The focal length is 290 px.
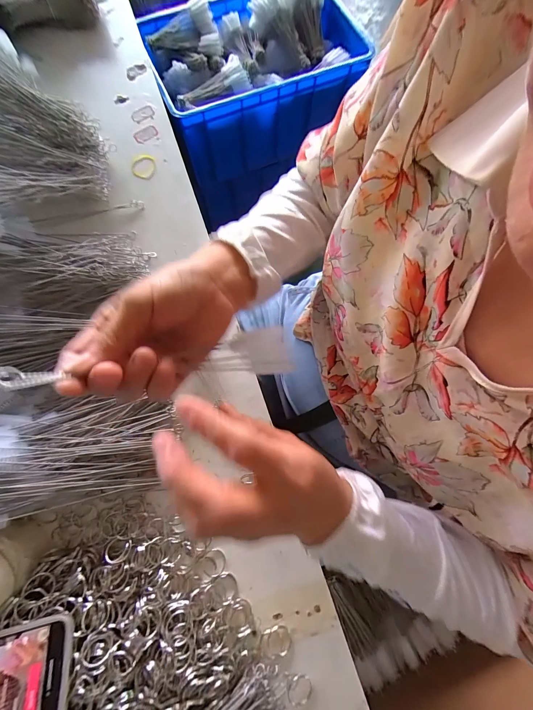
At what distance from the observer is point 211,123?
813 millimetres

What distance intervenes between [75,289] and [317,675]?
48.4 centimetres

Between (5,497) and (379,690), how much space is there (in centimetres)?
81.4

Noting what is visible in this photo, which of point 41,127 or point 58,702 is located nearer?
point 58,702

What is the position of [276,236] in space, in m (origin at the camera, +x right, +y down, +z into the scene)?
(0.009, -0.105, 0.255)

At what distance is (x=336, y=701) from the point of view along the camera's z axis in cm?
28.2

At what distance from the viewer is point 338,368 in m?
0.313

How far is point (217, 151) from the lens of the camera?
955 mm

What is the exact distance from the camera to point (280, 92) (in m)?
0.792

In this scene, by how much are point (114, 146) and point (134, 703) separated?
25.21 inches

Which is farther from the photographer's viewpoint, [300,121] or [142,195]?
[300,121]

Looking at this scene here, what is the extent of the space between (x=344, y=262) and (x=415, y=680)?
86.3 cm

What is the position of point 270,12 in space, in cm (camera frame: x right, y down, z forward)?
(1.1, -99.5, 83.8)

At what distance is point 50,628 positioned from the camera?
0.252 metres

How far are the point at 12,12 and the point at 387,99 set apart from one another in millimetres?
667

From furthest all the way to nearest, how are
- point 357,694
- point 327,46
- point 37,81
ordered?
point 327,46 → point 37,81 → point 357,694

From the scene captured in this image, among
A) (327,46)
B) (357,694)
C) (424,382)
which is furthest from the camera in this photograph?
(327,46)

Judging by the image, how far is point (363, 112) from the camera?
0.682 feet

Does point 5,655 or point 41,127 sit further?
point 41,127

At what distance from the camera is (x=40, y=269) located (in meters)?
0.330

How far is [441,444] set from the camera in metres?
0.211

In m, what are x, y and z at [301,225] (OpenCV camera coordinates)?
(0.033, -0.123, 0.273)

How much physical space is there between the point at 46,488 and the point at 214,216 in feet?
4.277
